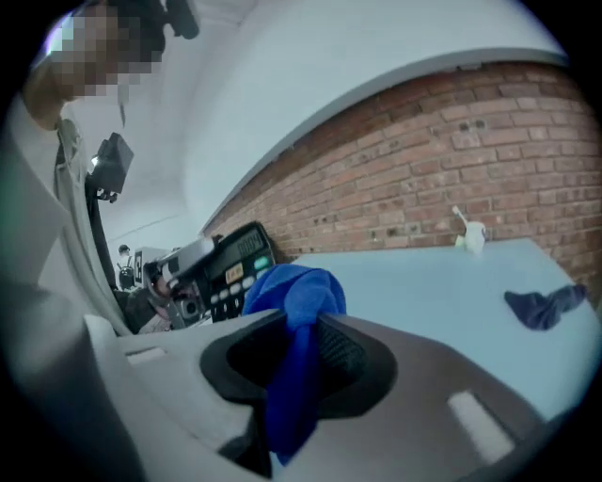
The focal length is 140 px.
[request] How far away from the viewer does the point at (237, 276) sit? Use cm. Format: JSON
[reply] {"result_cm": 15.7}
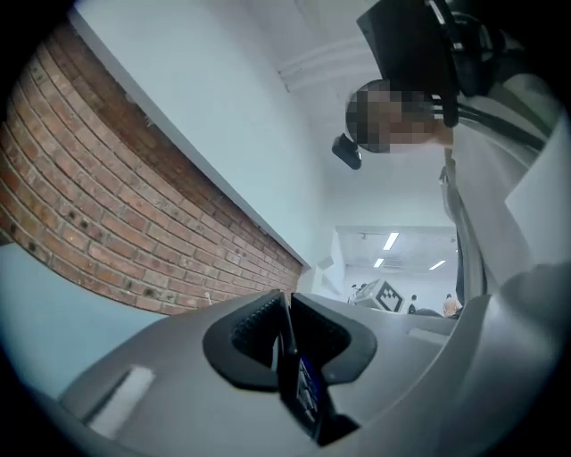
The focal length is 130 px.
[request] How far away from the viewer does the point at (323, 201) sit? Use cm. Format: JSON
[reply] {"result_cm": 203.4}
